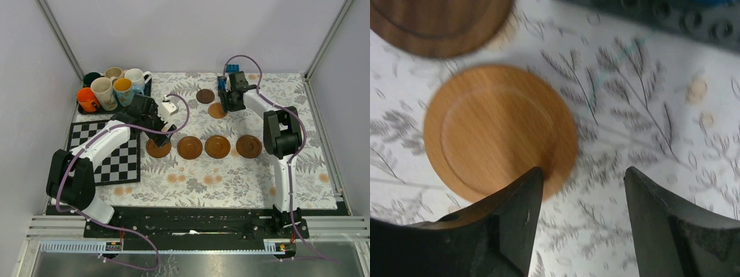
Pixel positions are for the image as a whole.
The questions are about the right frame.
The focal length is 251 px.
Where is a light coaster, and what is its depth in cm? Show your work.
Location: (499, 129)
Edges: (424, 135), (576, 131)
Apparent size = sqrt((576 - 424)^2 + (135 - 131)^2) = 152 px
True size: about 9.2 cm
Distance = focal length * true size / apparent size = 251 * 9.2 / 152 = 15.2 cm
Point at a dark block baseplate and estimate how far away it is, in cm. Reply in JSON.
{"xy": [714, 23], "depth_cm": 12.2}
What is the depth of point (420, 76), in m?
0.141
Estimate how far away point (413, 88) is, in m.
0.143
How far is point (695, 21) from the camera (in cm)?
12.2
